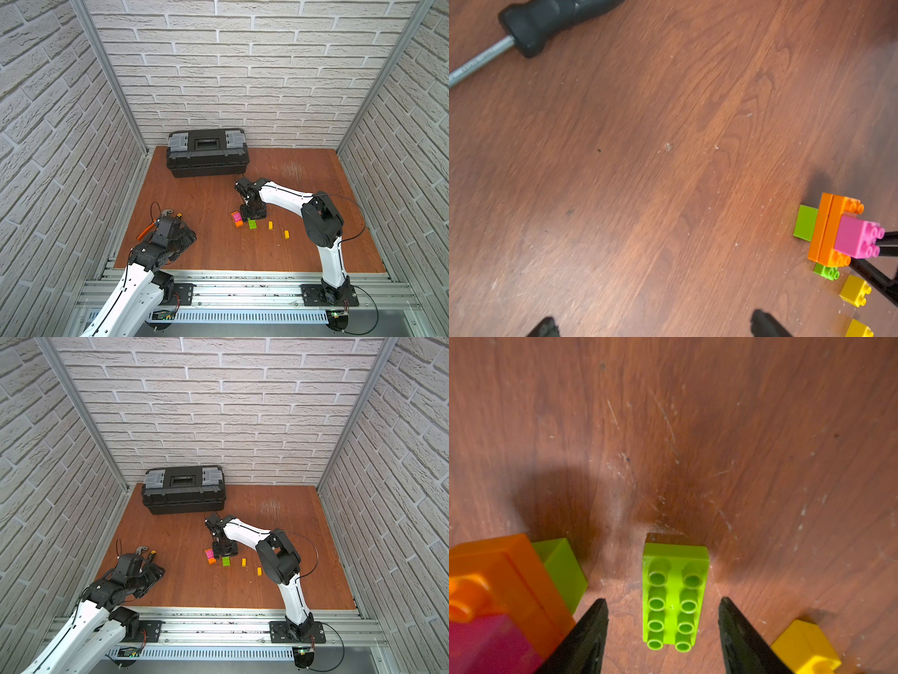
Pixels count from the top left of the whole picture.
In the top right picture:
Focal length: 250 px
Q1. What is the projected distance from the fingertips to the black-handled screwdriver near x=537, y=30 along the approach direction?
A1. Approximately 75 mm

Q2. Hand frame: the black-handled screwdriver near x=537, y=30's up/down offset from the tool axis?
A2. Up: 91 mm

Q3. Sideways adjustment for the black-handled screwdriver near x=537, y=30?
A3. Left: 59 mm

